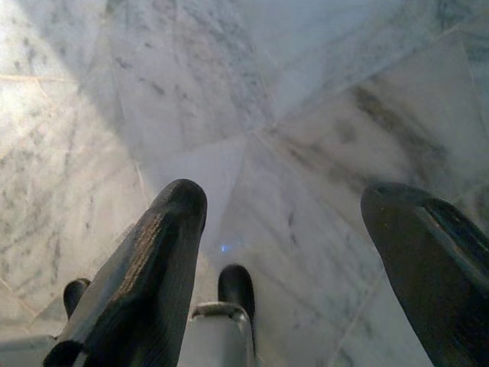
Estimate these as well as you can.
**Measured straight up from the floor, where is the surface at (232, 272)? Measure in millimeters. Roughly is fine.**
22

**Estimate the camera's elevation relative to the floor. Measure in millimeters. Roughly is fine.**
654

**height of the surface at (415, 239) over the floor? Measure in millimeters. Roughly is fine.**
578

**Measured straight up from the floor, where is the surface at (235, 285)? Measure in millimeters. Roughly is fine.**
30

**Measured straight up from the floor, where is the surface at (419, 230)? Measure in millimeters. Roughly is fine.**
580

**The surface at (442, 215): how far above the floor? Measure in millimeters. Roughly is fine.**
582

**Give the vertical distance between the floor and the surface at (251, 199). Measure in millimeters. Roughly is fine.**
0

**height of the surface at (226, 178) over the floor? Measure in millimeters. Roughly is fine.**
0

